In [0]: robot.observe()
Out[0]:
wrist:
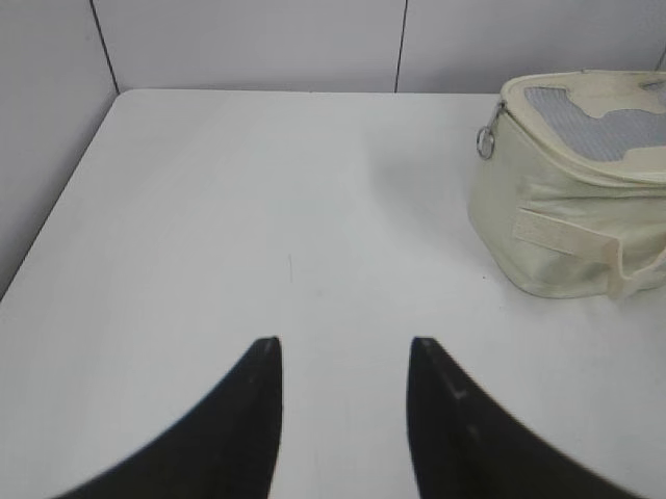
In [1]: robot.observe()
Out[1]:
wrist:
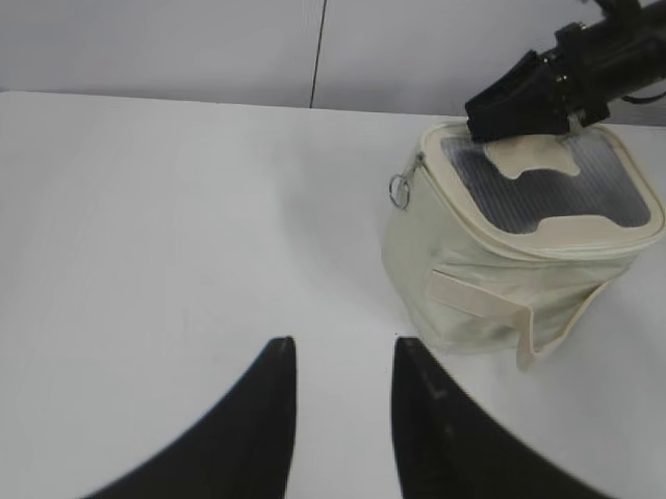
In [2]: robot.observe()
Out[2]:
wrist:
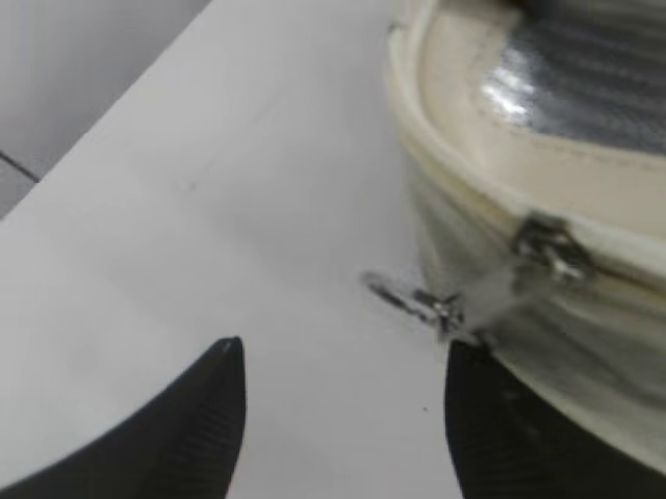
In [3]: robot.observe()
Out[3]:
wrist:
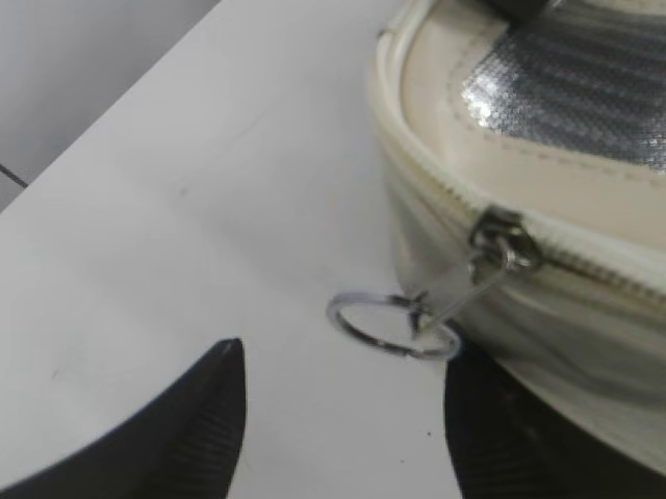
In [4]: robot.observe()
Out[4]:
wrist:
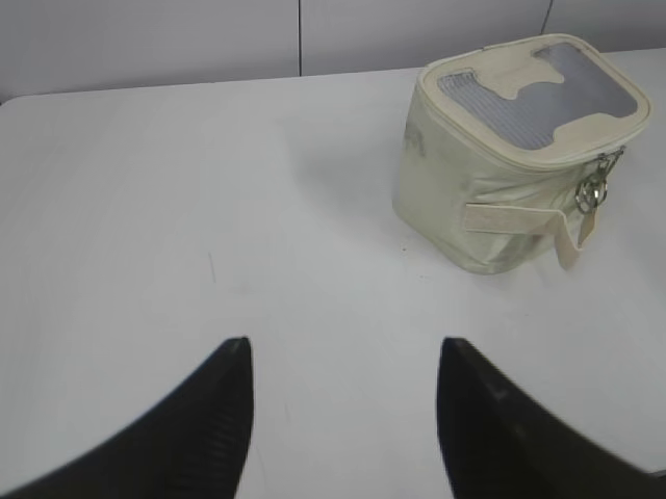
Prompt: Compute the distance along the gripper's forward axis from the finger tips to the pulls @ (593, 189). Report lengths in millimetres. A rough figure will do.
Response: roughly 337 millimetres

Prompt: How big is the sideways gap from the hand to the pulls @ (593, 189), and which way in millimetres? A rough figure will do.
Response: right 223 millimetres

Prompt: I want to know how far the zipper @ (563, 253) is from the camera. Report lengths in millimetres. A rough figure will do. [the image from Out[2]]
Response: roughly 83 millimetres

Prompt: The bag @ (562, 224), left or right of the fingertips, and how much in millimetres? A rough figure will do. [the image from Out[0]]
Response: right 178 millimetres

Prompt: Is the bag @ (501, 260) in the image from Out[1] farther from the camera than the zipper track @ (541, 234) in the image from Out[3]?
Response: yes

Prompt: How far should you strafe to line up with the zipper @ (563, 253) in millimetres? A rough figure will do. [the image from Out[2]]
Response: right 34 millimetres

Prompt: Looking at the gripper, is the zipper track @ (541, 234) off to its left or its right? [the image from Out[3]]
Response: right

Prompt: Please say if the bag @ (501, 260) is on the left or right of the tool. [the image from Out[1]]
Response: right

